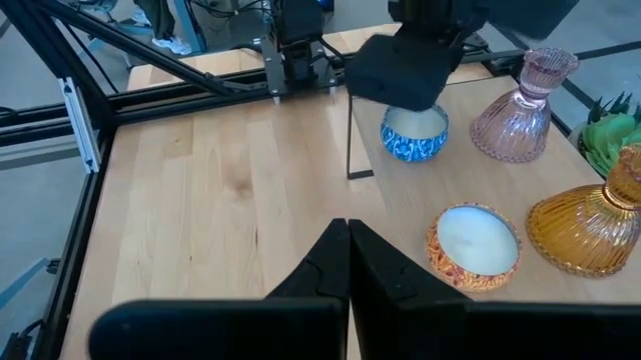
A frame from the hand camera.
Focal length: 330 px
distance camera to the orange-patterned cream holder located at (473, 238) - 0.231 meters
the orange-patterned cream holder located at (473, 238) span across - 0.063 meters
